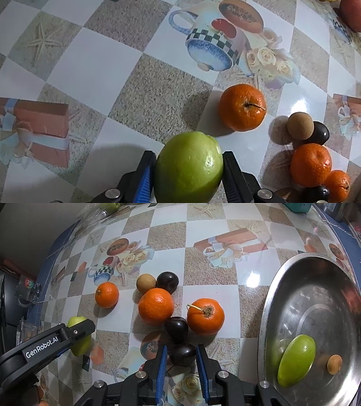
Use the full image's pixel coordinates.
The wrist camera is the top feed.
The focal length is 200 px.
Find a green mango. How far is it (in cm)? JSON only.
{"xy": [189, 175], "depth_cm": 9.6}
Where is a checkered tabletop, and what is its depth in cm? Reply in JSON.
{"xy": [78, 56], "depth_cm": 15.2}
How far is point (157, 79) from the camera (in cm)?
16.0
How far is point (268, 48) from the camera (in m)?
0.190
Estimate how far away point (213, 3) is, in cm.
19.1
